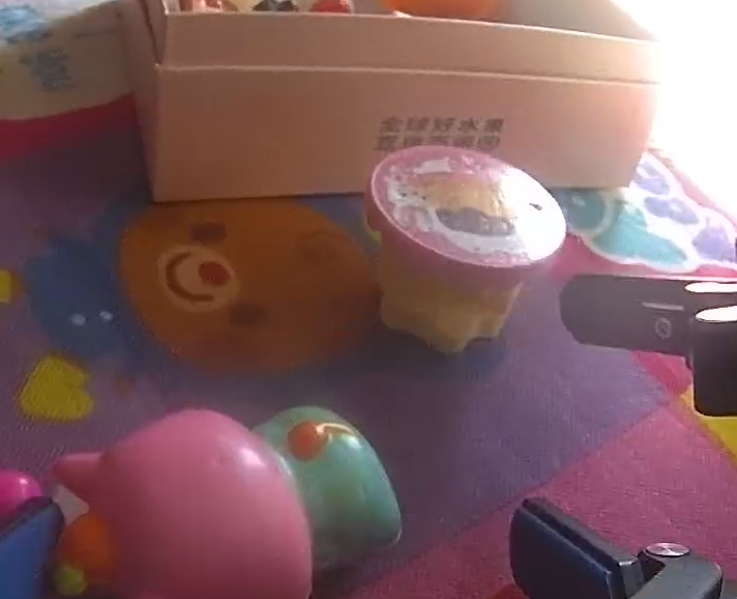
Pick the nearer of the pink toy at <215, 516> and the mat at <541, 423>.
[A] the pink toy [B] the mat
A
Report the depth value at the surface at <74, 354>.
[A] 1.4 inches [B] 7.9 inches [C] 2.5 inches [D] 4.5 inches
B
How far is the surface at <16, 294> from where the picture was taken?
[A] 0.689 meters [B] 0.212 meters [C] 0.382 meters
B
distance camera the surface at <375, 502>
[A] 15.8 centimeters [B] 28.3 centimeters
A
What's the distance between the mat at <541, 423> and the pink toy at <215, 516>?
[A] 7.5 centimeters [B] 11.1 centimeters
B
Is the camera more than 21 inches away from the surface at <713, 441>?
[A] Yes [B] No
B
